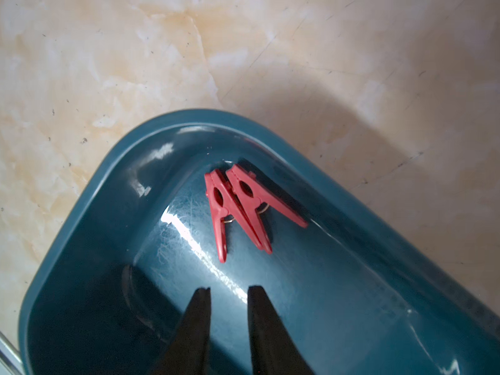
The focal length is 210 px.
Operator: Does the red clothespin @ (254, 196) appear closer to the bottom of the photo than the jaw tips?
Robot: No.
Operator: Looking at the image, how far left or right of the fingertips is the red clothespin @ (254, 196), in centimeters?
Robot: 1.7 cm right.
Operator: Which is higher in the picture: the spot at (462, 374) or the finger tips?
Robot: The finger tips.
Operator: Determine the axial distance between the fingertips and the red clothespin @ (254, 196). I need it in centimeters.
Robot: Approx. 4.9 cm.
